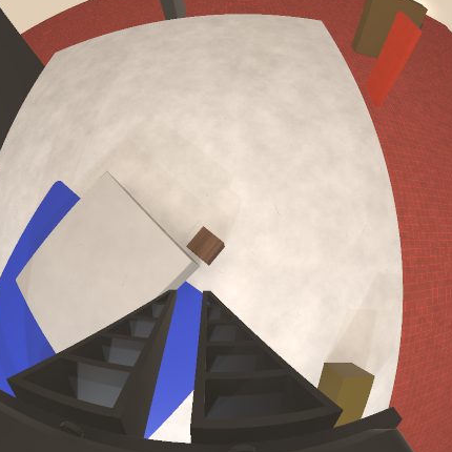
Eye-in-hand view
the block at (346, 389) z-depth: 198 mm
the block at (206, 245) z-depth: 309 mm
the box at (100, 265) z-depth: 290 mm
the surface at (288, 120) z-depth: 389 mm
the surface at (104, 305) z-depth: 274 mm
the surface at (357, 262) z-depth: 305 mm
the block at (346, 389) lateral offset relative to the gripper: Right: 179 mm
